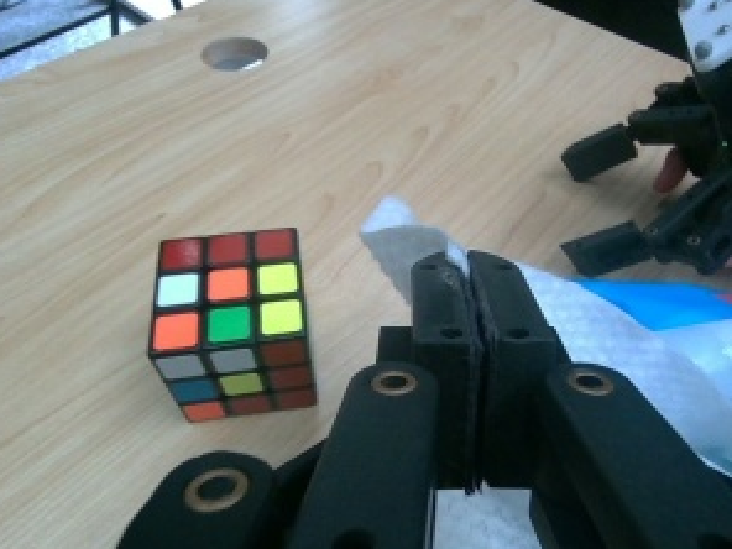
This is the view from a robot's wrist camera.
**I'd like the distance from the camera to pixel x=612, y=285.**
7.5 in

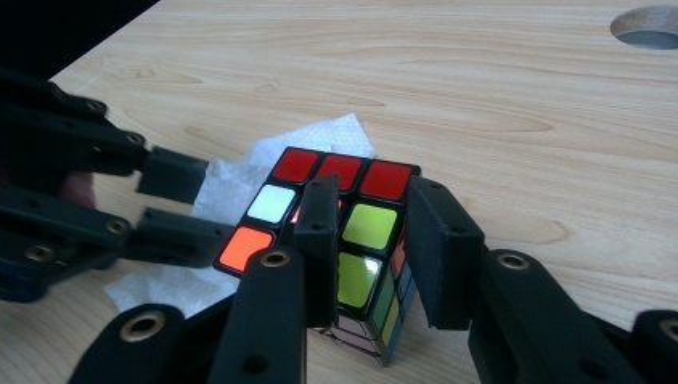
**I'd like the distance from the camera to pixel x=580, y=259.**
5.5 in

